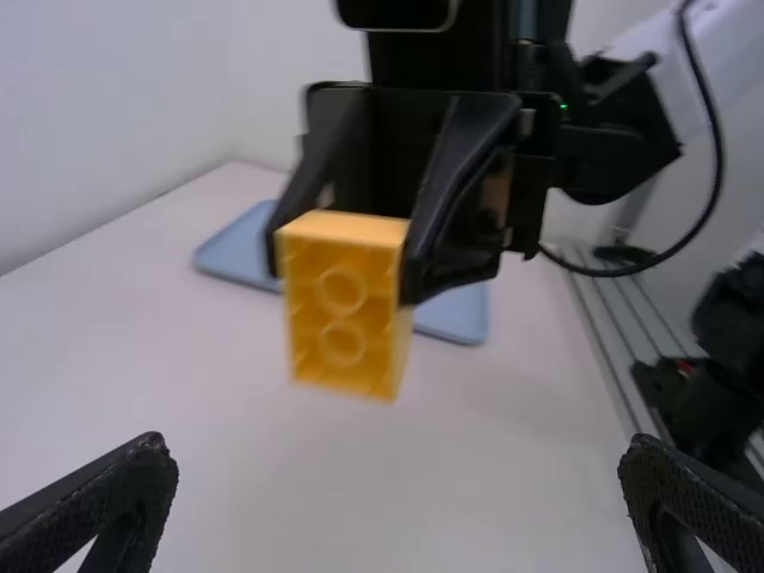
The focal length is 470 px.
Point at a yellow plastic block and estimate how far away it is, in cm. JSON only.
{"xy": [351, 328], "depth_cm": 11.5}
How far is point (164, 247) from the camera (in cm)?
59.1
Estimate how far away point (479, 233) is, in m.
0.165
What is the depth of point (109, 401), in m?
0.368
